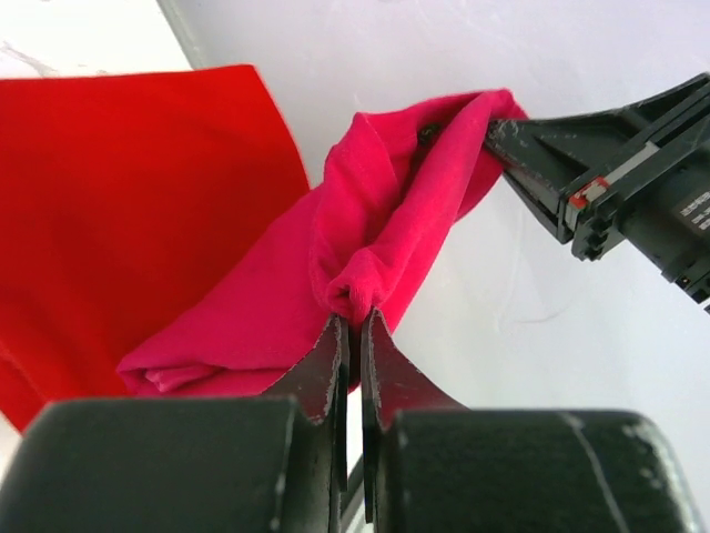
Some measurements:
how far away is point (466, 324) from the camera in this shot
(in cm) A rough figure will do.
56 cm
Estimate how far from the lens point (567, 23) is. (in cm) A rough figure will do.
39 cm
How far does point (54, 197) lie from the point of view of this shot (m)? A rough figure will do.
0.26 m
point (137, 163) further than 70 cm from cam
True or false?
false
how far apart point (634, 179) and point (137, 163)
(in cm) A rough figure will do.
30 cm
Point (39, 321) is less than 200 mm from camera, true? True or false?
false
